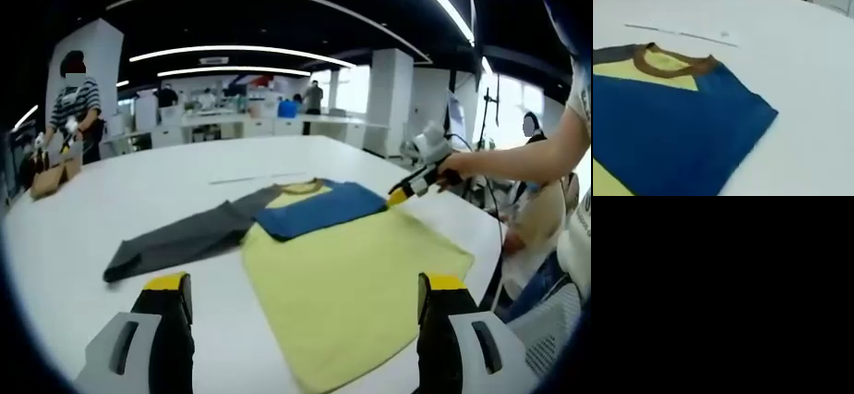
[request] Please report the distance between the lens and pixel 786,62. Round it. Tell me briefly.
[reply] It's 0.31 m away.
[request] So how far away from us is pixel 620,172 in this picture? Round it. Tell me briefly.
[reply] 0.14 m or so.
[request] I need to know which of pixel 660,111 and pixel 813,87 is farther from the camera. Tell me briefly.
[reply] That's pixel 813,87.
[request] Estimate the camera's range to the blue sleeve at pixel 656,131. Round it. Tell me briefly.
[reply] Somewhere near 0.18 m.
